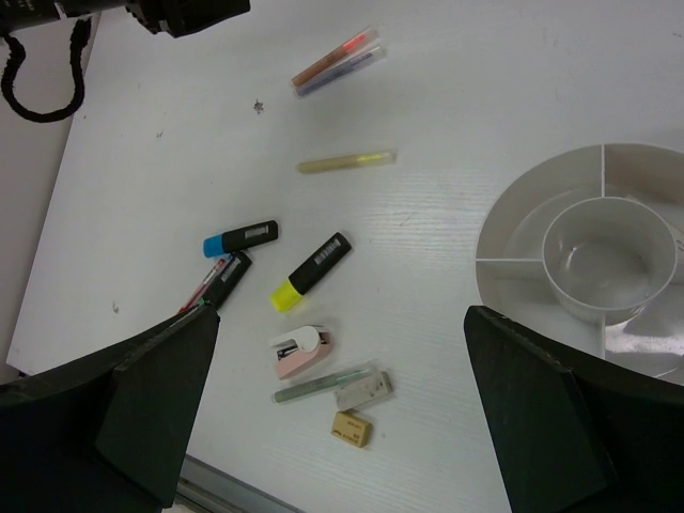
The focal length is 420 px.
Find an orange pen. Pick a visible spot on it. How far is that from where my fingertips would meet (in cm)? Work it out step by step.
Where the fingertips would meet: pixel (338, 313), depth ≈ 14.9 cm
Orange pen: pixel (367, 36), depth ≈ 48.3 cm
Forward = object depth - fingertip depth = 48.3 - 14.9 = 33.4 cm
Right of the fingertips ≈ 3.3 cm
Down from the fingertips ≈ -27.2 cm
Straight-line distance = √(forward² + right² + down²) = √(33.4² + 3.3² + (-27.2)²) = 43.2 cm
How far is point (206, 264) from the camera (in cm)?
53.6
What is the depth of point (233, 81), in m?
0.586
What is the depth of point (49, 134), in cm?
78.5
